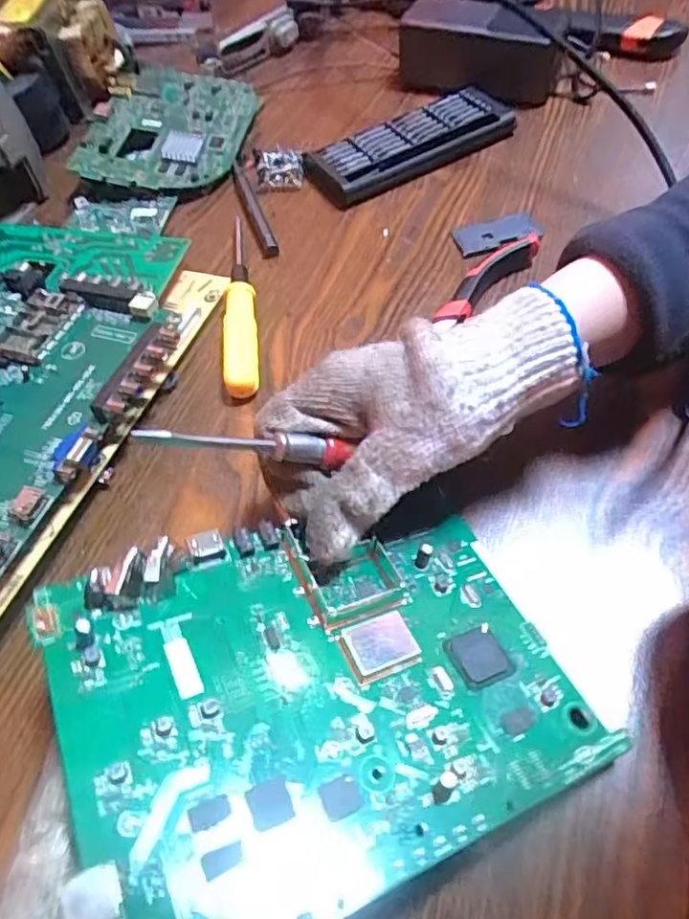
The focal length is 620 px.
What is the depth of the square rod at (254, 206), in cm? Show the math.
Opposite edges: (233, 164), (275, 257)
True size parallel to the image plane ≈ 7.4 cm
Size in pixels = √((275 - 233)² + (257 - 164)²) = 102 px
Depth = focal length × true size / size in pixels = 620 × 7.4 / 102 = 45.0 cm
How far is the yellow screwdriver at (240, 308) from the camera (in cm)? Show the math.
Opposite edges: (238, 216), (237, 401)
True size parallel to the image plane ≈ 11.8 cm
Size in pixels = √((238 - 237)² + (401 - 216)²) = 185 px
Depth = focal length × true size / size in pixels = 620 × 11.8 / 185 = 39.5 cm
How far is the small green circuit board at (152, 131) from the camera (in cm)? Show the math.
Opposite edges: (69, 167), (260, 98)
True size parallel to the image plane ≈ 16.2 cm
Size in pixels = √((260 - 69)² + (167 - 98)²) = 203 px
Depth = focal length × true size / size in pixels = 620 × 16.2 / 203 = 49.5 cm
